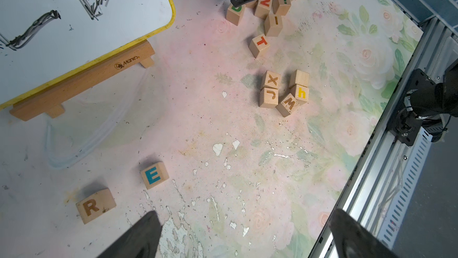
Question: Please say if the wooden stand at pixel x=46, y=101 is on the left or right of the tool.
Answer: left

Question: Still short of the pale wooden block at pixel x=268, y=95 after the jaws advance 20 cm straight ahead?
Answer: yes

Question: The gripper needs to line up with the pale wooden block at pixel x=268, y=95; what side-to-side move does that take?
Answer: right: 4.6 cm

Question: How much further along its pointing direction must the tool tip go to reach the level of the wooden stand at pixel x=46, y=101?
Answer: 15.8 cm

